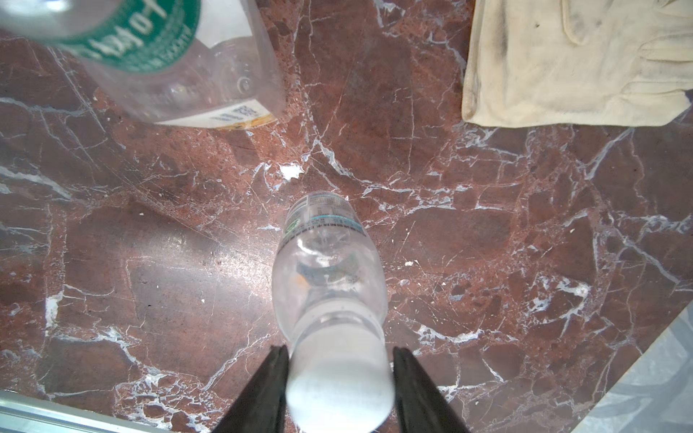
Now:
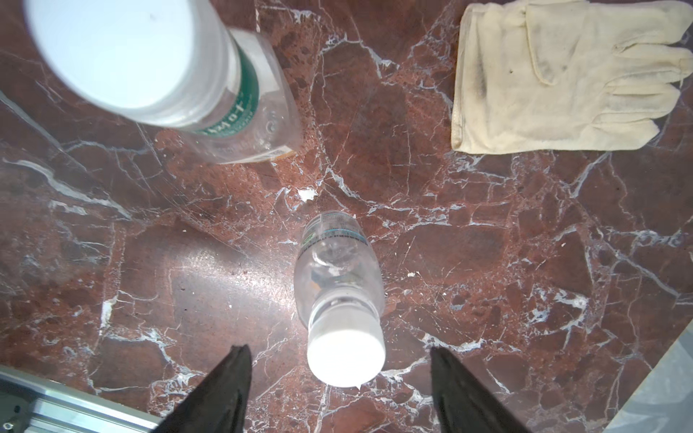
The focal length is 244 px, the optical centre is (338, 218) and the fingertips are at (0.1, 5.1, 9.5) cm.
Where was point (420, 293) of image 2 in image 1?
[418, 283]
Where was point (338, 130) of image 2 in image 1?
[329, 92]
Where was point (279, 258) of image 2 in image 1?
[258, 246]
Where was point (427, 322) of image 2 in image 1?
[423, 313]
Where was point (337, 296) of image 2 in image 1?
[329, 311]
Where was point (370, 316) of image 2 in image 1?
[369, 334]
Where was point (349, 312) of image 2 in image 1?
[344, 332]
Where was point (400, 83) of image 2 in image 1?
[405, 35]
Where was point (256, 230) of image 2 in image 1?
[231, 213]
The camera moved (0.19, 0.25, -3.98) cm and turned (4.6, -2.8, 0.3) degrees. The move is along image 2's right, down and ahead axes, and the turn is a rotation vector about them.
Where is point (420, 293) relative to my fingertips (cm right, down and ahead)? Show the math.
Match in image 1: (418, 283)
Lens distortion: small
Corrected for the turn = (418, 283) rotated by (-4.6, 2.8, -0.3) degrees = (434, 305)
Disparity in x = 434 − 420 = 14 px
Pixels from centre = 434 − 338 = 96 px
Depth = (focal length × move right − pixels from centre × move ahead) / disparity = (244 × 0.19 − 96 × (-3.98)) / 14 = (46.36 − (-382.08)) / 14 = 428.44 / 14 = 30.6 cm
Right of the camera ≈ 10.3 cm
Down from the camera ≈ 8.8 cm
Offset = (right, down, depth) − fingertips = (10.3, 8.8, 30.6) − (0.1, 5.1, 9.5) = (10.2, 3.7, 21.1) cm
Between the fingers? no
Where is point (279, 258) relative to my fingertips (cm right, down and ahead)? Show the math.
Match in image 1: (258, 246)
Lens distortion: small
Corrected for the turn = (258, 246) rotated by (-4.6, 2.8, -0.3) degrees = (270, 266)
Disparity in x = 270 − 279 = -9 px, too small to triangulate
Depth ≈ 28.7 cm
Right of the camera ≈ -7.0 cm
Down from the camera ≈ 4.4 cm
Offset = (right, down, depth) − fingertips = (-7.0, 4.4, 28.7) − (0.1, 5.1, 9.5) = (-7.1, -0.7, 19.2) cm
Between the fingers? no
